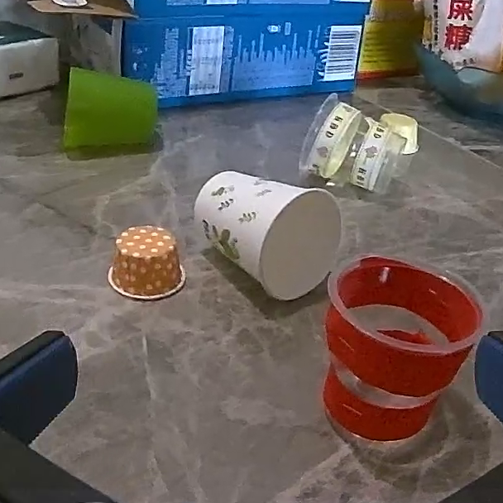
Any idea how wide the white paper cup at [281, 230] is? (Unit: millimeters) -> About 60 mm across.
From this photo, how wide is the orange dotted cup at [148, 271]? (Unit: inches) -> 1.6 in or so.
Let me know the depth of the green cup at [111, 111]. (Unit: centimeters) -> It's 52.7 cm away.
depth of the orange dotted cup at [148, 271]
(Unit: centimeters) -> I'd estimate 36.3 cm.
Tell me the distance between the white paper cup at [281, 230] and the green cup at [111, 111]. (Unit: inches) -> It's about 9.7 in.
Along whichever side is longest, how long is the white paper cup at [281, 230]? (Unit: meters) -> I'd put the white paper cup at [281, 230] at 0.093 m.
